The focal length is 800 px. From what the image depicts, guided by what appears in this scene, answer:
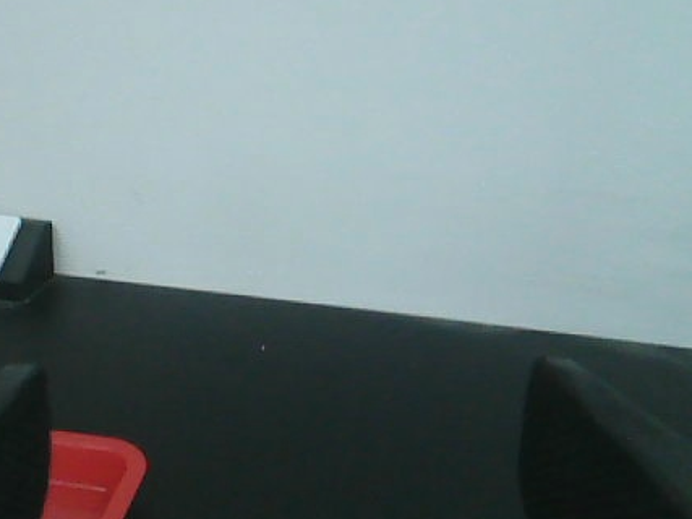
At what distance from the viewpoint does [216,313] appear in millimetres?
908

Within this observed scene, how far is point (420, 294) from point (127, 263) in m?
0.35

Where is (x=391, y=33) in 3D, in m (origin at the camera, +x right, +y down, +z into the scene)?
(0.047, -0.235, 0.834)

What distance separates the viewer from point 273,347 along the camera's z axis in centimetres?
84.4

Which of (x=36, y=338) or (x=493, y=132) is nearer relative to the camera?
(x=36, y=338)

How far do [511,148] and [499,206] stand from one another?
2.65 inches

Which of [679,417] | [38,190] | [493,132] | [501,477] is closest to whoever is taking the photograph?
[501,477]

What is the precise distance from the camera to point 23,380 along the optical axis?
10.4cm

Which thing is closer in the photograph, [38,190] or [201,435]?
[201,435]

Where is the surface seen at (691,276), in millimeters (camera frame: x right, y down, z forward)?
(378, 18, 927)

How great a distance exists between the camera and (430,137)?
2.884ft

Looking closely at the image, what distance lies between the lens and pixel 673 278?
36.56 inches

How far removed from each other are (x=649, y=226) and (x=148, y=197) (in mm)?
559

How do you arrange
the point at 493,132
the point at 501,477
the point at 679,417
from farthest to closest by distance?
the point at 493,132 > the point at 679,417 > the point at 501,477

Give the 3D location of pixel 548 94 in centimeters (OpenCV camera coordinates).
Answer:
(21.0, -17.1, 85.2)

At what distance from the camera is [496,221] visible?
913 mm

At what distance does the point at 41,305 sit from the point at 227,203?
0.24 m

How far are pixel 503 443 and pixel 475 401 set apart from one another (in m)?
0.10

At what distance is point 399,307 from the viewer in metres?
0.96

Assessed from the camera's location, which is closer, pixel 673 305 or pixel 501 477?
pixel 501 477

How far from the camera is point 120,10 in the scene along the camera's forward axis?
841mm

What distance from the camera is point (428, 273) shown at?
94.2cm

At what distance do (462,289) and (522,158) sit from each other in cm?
16.7
